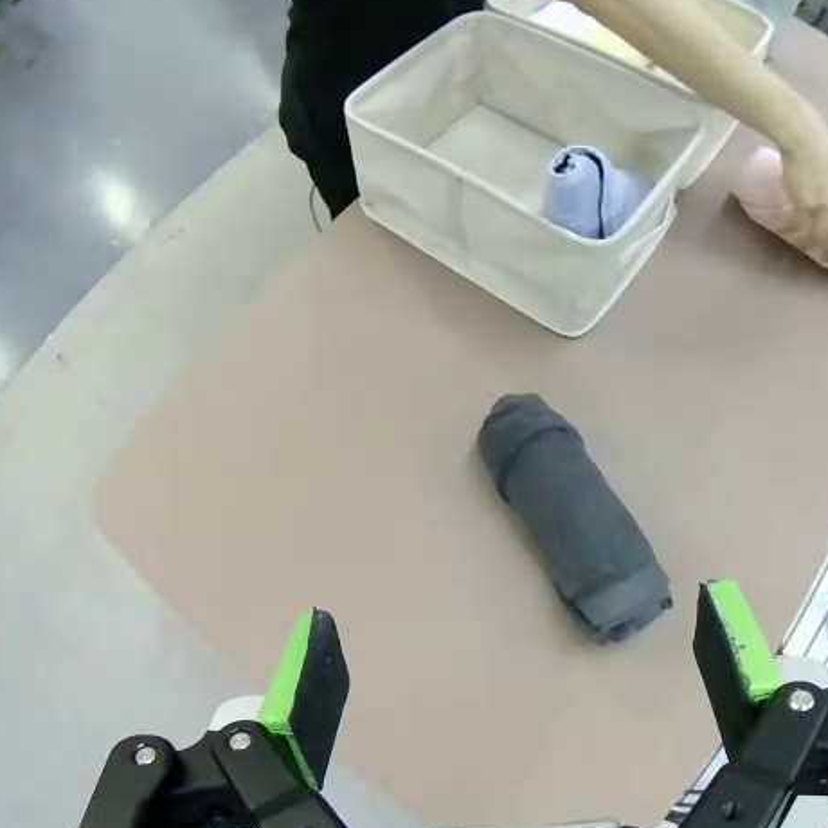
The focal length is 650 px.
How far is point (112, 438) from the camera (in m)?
1.488
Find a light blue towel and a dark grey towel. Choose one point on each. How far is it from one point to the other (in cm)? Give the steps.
Light blue towel: pixel (593, 195), depth ≈ 48.7 cm
Dark grey towel: pixel (598, 555), depth ≈ 46.2 cm
Offset across the image ≈ 27.7 cm
Depth offset = 48.7 - 46.2 = 2.5 cm
Distance = sqrt(offset across the image^2 + depth offset^2) = sqrt(27.7^2 + 2.5^2) = 27.8 cm
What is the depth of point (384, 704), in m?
0.493
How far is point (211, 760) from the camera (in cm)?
9.3
